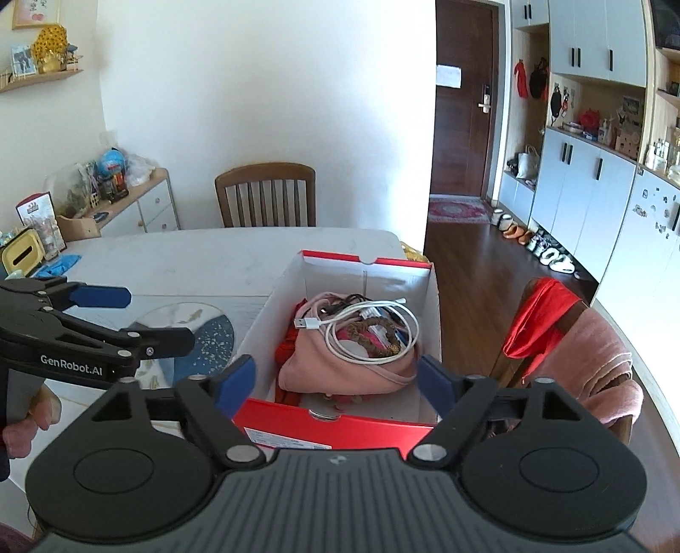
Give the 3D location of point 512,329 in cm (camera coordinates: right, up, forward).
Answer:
(37.4, -9.1, 59.8)

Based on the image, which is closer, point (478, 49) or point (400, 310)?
point (400, 310)

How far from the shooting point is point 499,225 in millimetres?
2495

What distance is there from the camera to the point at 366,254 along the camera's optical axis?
2.248 feet

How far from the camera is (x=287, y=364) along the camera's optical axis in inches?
14.27

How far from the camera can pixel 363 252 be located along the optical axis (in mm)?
690

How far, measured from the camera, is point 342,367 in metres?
0.34

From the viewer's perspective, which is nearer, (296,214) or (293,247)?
(293,247)

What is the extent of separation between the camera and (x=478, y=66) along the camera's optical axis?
2298 millimetres

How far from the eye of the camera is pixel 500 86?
227.2cm

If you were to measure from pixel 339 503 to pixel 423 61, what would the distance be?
1478mm

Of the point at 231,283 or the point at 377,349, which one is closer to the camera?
the point at 377,349

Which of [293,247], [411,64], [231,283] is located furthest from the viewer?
[411,64]

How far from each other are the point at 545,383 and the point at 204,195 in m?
1.59

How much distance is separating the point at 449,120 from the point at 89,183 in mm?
2973

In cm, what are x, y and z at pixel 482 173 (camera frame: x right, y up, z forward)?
(151.6, 118.9, 292.4)

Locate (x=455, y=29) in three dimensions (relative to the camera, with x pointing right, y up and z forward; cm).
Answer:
(111.4, 243.6, 209.6)

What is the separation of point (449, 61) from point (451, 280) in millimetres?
2168

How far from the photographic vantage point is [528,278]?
6.140 feet

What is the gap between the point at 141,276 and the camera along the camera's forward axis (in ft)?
2.11

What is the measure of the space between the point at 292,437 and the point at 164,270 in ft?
1.79

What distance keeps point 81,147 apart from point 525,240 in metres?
3.10

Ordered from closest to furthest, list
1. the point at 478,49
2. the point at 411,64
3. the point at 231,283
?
the point at 231,283
the point at 411,64
the point at 478,49
